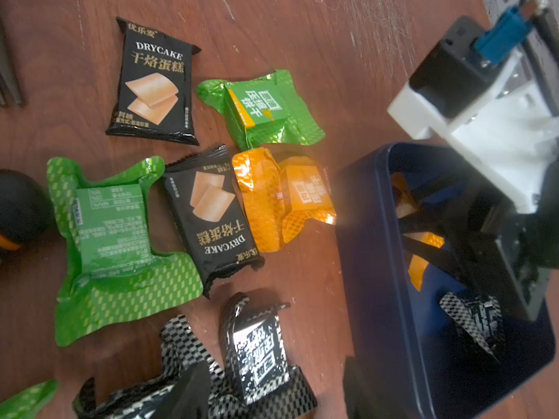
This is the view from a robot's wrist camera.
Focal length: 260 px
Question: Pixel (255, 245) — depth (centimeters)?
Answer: Approx. 17.5 centimeters

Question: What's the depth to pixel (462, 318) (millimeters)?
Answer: Approx. 254 millimeters

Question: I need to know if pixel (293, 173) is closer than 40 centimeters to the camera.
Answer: Yes

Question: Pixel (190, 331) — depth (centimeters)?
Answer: Approx. 15.9 centimeters

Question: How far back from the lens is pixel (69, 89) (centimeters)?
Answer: Approx. 16.1 centimeters

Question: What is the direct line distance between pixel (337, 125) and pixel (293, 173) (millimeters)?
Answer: Approx. 91 millimeters

